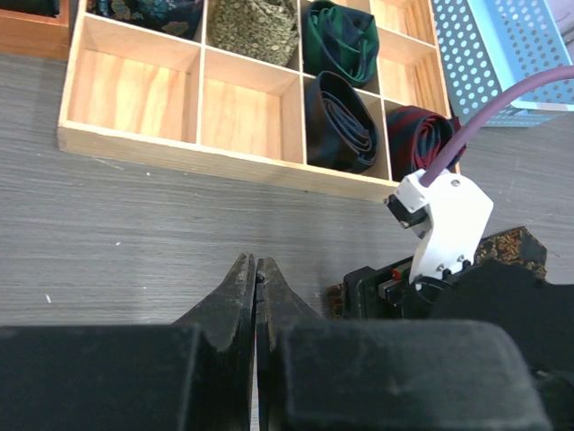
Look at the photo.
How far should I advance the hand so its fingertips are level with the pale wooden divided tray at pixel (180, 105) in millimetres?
about 261 millimeters
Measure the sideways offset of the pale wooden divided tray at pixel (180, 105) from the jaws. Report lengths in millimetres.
79 millimeters left
